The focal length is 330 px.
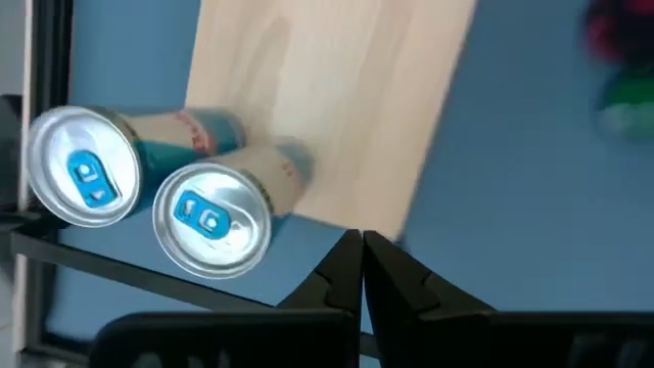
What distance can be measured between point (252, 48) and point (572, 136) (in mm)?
289

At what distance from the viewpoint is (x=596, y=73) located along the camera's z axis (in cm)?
28.6

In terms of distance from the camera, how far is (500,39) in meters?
0.286

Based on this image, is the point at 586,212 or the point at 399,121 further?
the point at 586,212

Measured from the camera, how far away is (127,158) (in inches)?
5.53

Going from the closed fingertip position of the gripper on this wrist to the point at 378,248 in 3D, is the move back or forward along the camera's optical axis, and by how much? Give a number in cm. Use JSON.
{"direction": "back", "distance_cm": 2.1}

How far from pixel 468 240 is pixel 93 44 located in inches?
15.63

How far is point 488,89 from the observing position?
0.294 meters

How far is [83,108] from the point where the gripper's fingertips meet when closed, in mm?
125

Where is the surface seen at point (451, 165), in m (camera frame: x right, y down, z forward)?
(0.113, -0.020, 0.307)

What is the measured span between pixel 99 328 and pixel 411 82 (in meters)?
0.401

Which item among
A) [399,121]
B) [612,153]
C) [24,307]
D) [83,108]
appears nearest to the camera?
[83,108]

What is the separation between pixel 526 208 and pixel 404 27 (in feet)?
0.659

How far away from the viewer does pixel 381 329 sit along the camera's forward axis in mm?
80

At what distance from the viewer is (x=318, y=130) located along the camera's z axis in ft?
0.864

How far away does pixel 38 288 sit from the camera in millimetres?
342

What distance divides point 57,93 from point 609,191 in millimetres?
524

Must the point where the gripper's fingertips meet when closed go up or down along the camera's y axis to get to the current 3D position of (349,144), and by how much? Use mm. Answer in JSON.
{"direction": "up", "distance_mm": 53}

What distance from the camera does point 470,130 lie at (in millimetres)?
301

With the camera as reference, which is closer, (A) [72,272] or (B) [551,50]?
(B) [551,50]

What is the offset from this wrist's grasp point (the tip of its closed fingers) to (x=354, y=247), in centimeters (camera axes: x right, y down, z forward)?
(-0.4, -0.3, -2.1)

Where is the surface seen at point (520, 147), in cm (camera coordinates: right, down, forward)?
(17.5, -3.6, 30.1)

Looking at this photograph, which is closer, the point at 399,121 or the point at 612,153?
the point at 399,121

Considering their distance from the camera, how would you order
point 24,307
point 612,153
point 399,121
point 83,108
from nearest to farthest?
point 83,108, point 399,121, point 612,153, point 24,307

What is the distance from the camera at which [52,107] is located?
30.9 cm

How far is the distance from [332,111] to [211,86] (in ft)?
0.323

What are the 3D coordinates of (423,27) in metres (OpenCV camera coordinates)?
(0.071, -0.120, 0.248)
